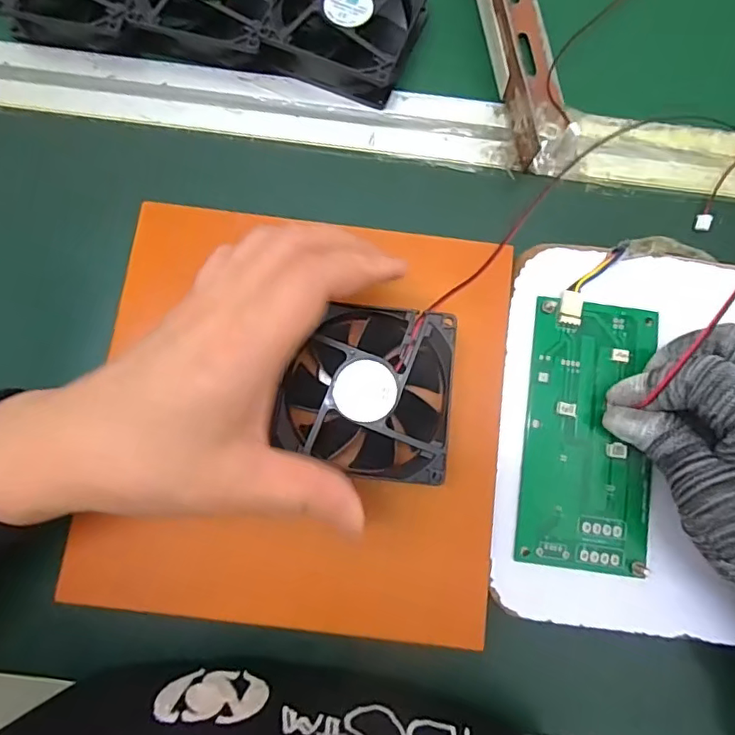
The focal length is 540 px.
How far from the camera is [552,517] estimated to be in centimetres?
27.1

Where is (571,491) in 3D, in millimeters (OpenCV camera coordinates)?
(104, 62, 272)

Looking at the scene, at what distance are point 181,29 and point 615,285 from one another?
0.29m

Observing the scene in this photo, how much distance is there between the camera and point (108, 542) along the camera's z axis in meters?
0.27

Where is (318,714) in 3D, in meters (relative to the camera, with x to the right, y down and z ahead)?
(-0.019, 0.143, 0.235)

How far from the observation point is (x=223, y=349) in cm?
19.5

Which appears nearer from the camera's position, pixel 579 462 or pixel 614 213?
pixel 579 462

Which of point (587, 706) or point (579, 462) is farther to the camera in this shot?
point (587, 706)

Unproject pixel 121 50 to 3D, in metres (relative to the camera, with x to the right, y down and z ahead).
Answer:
(-0.150, -0.194, 0.324)

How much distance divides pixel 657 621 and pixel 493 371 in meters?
0.14

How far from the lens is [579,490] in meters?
0.27

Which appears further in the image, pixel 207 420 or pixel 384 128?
pixel 384 128

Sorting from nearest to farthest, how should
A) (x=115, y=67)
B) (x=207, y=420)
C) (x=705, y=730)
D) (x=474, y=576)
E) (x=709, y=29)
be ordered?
(x=207, y=420) → (x=474, y=576) → (x=705, y=730) → (x=115, y=67) → (x=709, y=29)

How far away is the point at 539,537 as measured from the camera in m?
0.27

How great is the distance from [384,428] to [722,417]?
141 mm

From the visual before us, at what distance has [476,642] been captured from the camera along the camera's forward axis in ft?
0.85

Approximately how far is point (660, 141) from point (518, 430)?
200mm

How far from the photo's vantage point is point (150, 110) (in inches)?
12.49

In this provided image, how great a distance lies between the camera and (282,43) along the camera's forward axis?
301 mm

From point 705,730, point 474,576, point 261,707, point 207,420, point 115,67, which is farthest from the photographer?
point 115,67

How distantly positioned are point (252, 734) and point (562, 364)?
0.21 metres

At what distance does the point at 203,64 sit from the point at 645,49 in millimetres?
382

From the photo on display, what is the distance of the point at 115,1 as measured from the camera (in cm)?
30.6
